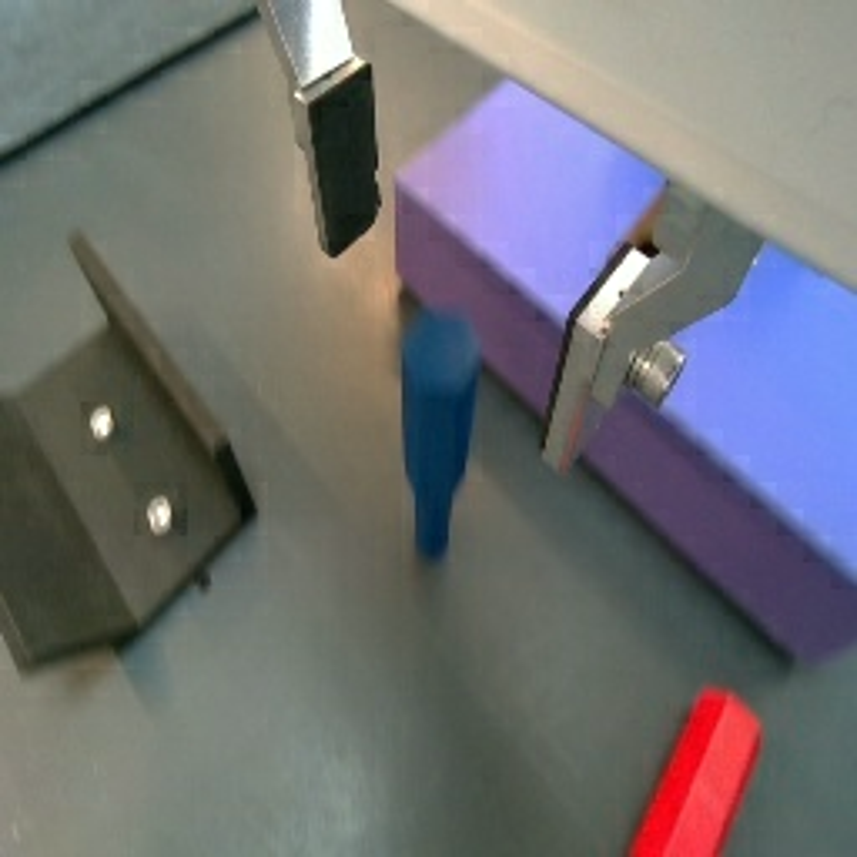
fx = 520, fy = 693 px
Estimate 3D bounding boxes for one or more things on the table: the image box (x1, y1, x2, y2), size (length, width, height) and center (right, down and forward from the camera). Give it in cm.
blue peg: [402, 311, 479, 559], [2.1, 1.9, 9.9], [0.2, 1.1, 18.7] cm

